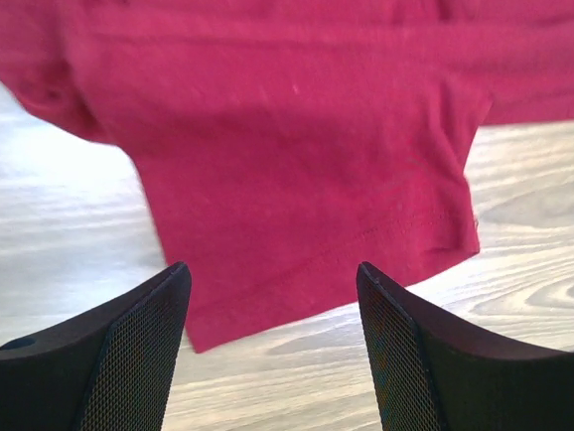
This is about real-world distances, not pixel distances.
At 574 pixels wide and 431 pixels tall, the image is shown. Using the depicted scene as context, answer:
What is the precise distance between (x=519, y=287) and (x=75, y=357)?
28.9cm

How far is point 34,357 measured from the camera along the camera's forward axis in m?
0.062

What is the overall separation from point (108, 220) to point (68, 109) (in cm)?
6.0

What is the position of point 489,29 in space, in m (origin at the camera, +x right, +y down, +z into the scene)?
(0.121, -0.111, 0.232)

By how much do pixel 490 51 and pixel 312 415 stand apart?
0.255m

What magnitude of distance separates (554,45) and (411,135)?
116mm

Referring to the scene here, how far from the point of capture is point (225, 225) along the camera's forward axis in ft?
0.712

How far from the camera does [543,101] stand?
247 millimetres

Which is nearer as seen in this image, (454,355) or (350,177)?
(454,355)

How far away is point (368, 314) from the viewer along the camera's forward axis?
13.0cm

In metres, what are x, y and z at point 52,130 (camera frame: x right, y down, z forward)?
(-0.121, -0.044, 0.200)

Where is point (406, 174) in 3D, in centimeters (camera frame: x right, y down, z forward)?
(7.1, -2.5, 23.2)

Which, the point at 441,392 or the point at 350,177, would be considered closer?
the point at 441,392

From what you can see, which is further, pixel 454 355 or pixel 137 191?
pixel 137 191

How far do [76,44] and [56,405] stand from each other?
17.5cm

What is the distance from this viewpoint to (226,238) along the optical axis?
21.9cm

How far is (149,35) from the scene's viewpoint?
0.189 meters

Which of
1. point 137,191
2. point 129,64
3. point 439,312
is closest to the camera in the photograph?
point 439,312

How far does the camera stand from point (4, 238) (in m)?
0.202

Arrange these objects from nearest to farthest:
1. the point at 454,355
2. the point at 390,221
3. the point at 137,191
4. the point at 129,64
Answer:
the point at 454,355, the point at 129,64, the point at 137,191, the point at 390,221

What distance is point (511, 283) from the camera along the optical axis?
0.890 feet

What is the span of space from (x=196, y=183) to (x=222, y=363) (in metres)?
0.112

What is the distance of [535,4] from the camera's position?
23.9 cm
